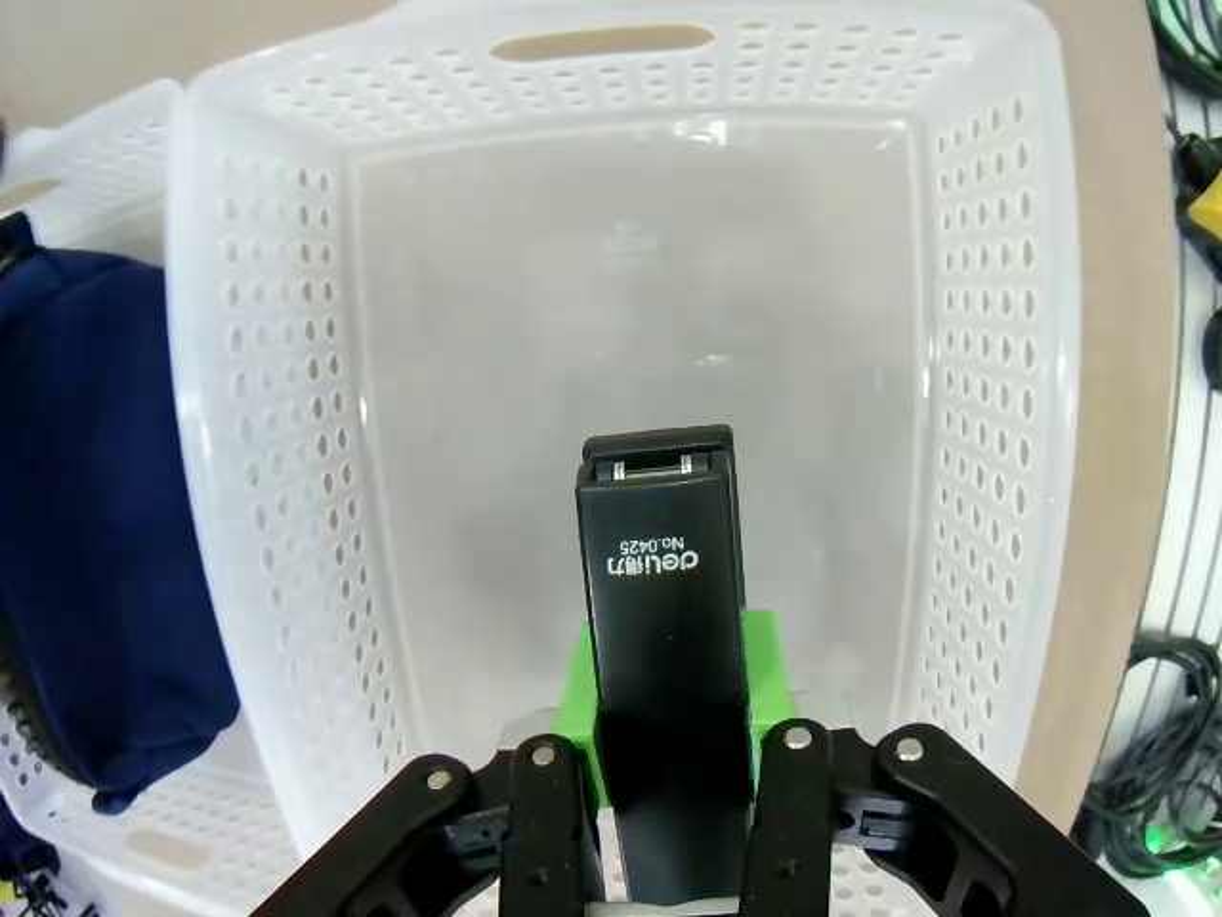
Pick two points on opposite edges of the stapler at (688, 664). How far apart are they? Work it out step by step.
Actual span ~ 2.7 cm
Endpoints: (592, 671), (745, 660)
Span in the image = sqrt((745 - 592)**2 + (671 - 660)**2) = 153 px
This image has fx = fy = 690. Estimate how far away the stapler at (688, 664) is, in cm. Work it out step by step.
Depth = focal length * actual span / span in the image = 690 * 2.7 / 153 = 12.2 cm
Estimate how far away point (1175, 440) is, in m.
0.319
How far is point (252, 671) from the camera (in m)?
0.171
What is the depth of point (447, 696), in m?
0.247
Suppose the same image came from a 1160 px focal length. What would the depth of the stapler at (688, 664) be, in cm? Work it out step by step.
Depth = focal length * actual span / span in the image = 1160 * 2.7 / 153 = 20.5 cm
